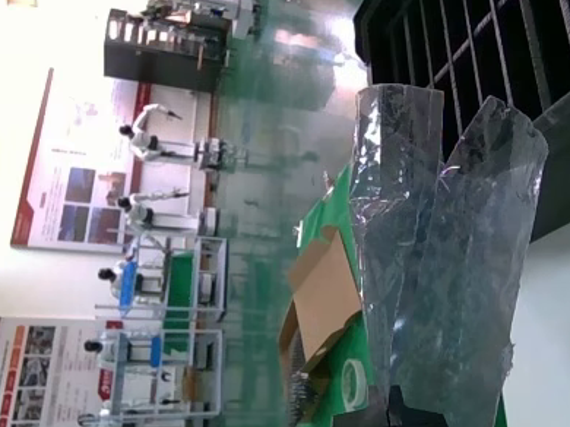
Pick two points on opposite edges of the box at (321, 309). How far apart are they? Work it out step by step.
Real size ≈ 32.3 cm
Opposite edges: (312, 378), (333, 227)
Size in the image = √((333 - 312)² + (378 - 227)²) = 152 px
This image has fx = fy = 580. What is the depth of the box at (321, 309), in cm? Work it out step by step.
Distance = focal length · real size / size in the image = 580 · 32.3 / 152 = 123.2 cm
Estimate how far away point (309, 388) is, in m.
1.224
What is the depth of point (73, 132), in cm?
770.2
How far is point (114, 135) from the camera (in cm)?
783.3
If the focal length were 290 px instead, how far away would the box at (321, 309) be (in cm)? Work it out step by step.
Distance = focal length · real size / size in the image = 290 · 32.3 / 152 = 61.6 cm
